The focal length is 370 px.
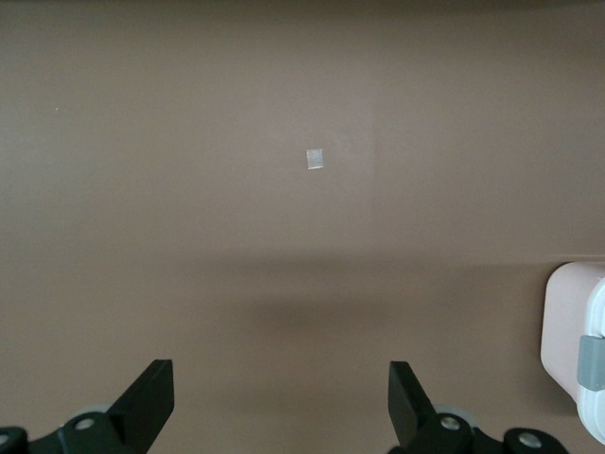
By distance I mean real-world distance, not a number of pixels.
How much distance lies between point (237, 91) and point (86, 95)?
0.782ft

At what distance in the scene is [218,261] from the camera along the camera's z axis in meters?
0.60

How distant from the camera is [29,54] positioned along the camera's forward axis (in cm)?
56.0

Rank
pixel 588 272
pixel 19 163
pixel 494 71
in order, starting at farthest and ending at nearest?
pixel 19 163, pixel 494 71, pixel 588 272

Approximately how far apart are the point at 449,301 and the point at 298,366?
0.27 m

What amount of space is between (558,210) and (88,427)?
654mm

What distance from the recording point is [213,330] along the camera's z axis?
0.62 metres

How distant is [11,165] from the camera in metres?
0.58

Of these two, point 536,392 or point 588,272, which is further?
point 536,392

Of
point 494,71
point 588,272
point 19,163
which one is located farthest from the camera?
point 19,163

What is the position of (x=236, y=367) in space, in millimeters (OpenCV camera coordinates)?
(-117, 233, 624)

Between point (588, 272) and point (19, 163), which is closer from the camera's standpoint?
point (588, 272)

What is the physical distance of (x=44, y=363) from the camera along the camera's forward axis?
24.93 inches

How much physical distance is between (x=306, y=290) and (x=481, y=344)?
0.988 ft

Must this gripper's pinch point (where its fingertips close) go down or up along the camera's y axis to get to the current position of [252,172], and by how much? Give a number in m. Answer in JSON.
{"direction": "up", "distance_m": 0.154}

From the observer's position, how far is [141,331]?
2.036 feet

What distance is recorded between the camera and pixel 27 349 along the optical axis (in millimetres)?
630

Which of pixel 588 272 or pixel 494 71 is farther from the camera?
pixel 494 71

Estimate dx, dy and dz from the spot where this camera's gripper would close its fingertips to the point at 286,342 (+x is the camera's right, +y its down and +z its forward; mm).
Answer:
(-21, 125, 449)

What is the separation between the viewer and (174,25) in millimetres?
551

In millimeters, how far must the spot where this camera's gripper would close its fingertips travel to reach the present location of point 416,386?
62

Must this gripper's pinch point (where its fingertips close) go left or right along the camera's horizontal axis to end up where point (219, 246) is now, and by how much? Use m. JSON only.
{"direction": "left", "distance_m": 0.129}

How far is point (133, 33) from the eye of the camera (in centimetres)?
55.4

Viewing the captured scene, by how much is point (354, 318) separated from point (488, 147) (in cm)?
33.9

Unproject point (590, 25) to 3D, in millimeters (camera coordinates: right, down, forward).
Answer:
(411, -297, 527)

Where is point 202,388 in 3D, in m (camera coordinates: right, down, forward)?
(-0.178, 0.272, 0.631)

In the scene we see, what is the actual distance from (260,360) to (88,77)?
531 mm
